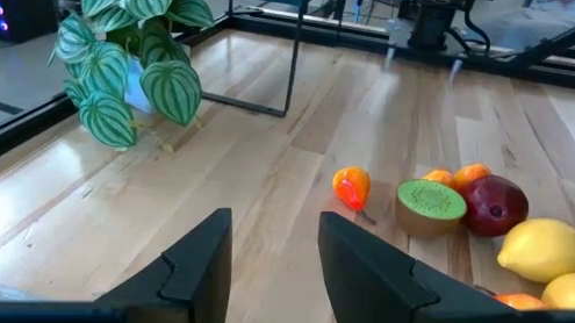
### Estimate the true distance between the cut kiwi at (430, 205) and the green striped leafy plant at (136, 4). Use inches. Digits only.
12.4

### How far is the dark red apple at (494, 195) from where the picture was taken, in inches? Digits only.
11.1

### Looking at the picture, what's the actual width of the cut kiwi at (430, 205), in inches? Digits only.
2.0

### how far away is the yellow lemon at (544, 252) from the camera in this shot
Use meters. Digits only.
0.247

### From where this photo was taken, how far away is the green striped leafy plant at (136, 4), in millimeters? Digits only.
359

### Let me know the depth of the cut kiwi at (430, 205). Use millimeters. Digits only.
281

